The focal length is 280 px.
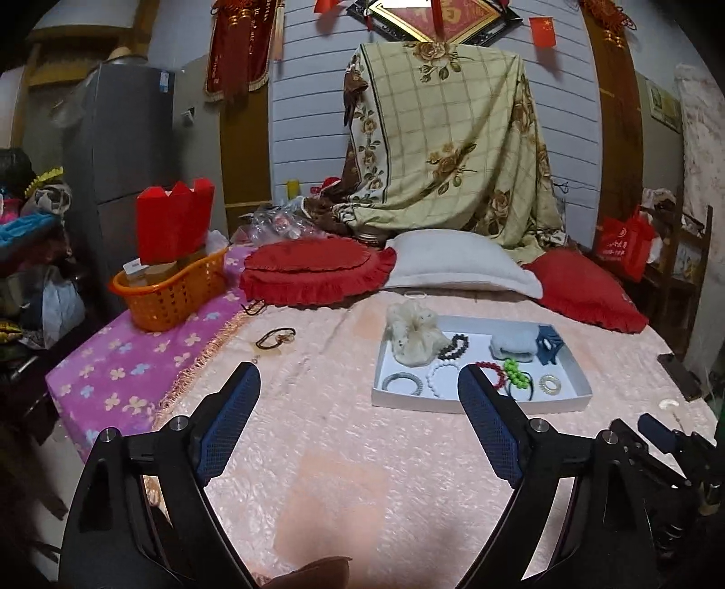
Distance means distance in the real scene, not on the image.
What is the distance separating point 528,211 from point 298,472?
1.217m

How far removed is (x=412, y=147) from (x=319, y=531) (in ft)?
4.087

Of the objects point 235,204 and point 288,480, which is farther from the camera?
point 235,204

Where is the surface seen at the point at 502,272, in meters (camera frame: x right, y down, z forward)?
(0.337, -0.057, 0.595)

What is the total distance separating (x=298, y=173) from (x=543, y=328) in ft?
4.280

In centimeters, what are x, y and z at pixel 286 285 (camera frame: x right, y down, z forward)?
(-15.9, -2.5, 59.6)

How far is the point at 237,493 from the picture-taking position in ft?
0.735

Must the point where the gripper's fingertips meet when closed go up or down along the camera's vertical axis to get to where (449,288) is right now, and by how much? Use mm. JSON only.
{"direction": "up", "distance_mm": 54}

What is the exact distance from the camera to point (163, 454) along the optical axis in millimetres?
54

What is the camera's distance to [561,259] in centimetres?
64.9

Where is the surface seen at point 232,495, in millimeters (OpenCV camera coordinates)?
(-136, 213, 221)

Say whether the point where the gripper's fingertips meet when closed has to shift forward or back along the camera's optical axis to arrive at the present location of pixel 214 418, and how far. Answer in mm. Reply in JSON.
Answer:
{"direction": "back", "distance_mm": 58}

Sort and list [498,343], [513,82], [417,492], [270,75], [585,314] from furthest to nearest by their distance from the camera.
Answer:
[270,75], [513,82], [585,314], [498,343], [417,492]

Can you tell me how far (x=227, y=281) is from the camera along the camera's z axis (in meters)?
0.745

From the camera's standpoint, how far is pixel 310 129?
1214 mm

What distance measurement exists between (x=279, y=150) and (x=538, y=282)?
4.363ft

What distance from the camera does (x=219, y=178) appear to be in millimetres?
1395

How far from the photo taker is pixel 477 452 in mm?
274

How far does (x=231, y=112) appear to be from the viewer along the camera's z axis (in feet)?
3.928

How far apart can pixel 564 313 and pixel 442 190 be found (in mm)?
719

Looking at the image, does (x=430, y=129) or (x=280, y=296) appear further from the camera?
(x=430, y=129)

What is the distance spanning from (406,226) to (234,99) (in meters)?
1.185

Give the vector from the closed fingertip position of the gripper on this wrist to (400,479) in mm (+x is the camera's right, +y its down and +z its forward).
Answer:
(45, 161, 122)

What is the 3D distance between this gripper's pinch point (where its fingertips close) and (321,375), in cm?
29.6

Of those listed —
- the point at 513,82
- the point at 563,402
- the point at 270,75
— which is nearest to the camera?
the point at 563,402

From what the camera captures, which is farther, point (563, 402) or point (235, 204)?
point (235, 204)

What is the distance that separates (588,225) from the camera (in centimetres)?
107.6
